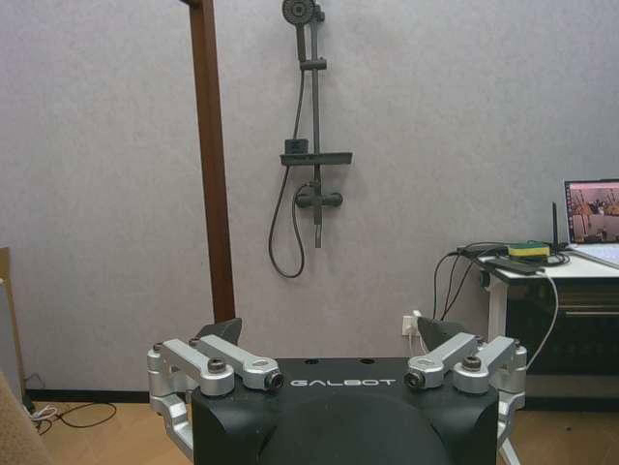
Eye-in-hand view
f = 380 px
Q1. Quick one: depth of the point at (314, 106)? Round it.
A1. Depth: 1.48 m.

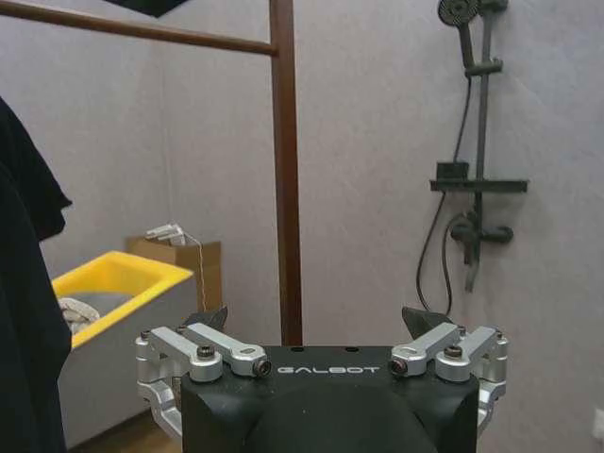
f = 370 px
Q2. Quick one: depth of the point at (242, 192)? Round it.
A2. Depth: 1.98 m.

